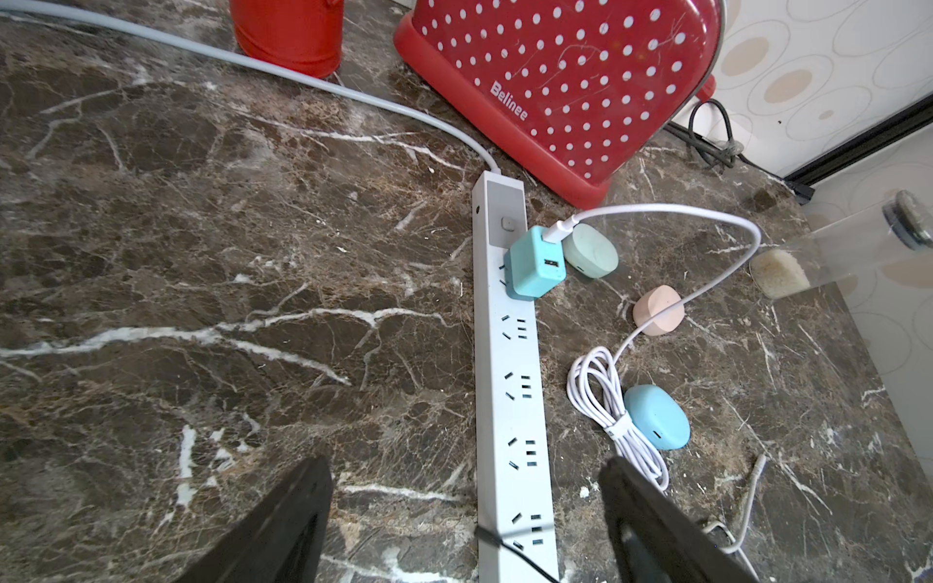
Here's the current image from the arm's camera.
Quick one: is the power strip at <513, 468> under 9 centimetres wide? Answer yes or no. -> yes
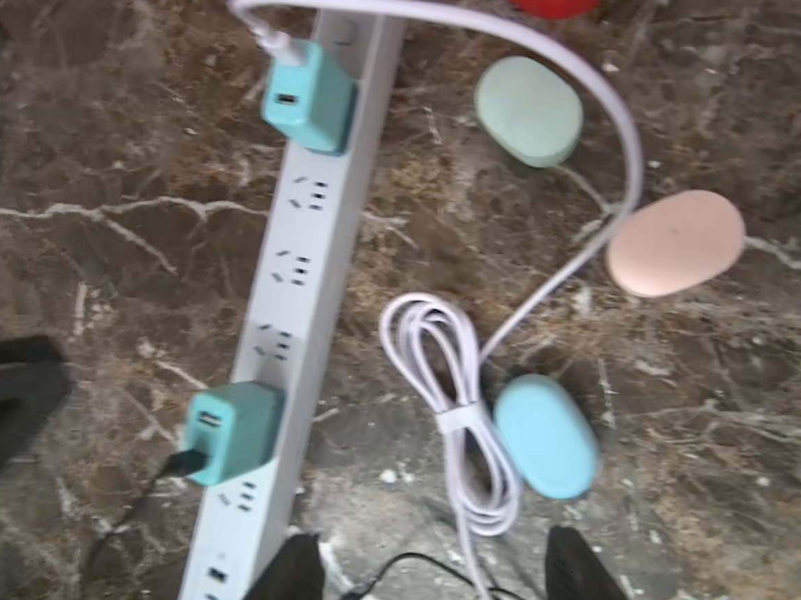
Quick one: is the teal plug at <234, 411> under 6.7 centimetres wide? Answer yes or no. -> yes
